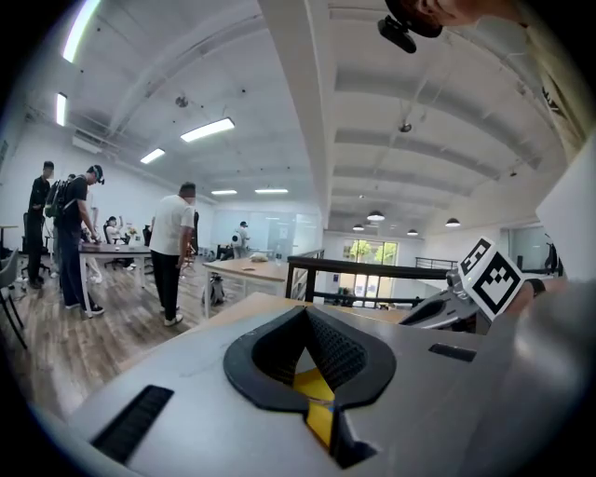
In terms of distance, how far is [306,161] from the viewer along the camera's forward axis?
4.066 m

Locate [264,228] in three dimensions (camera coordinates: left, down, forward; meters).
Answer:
(1.467, -0.373, 5.526)

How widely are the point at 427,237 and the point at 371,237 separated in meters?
3.323

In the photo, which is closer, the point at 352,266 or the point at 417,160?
the point at 352,266

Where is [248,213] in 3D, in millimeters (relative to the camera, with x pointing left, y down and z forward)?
(2199, -1017, 5655)

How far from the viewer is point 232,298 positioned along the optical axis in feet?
7.743

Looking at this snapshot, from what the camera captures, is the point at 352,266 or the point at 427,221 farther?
the point at 427,221

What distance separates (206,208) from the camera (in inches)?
217.28

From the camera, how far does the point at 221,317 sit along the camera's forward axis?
51.2cm

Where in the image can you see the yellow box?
(312,384)

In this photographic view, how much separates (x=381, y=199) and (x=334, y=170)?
241.4cm

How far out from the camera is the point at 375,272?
849mm

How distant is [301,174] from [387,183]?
313.2 cm

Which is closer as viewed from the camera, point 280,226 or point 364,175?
point 364,175

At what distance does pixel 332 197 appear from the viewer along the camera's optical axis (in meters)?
5.703

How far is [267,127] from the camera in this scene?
271.9cm

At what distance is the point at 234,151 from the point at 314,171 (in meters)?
3.206

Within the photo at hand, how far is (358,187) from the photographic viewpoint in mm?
5050
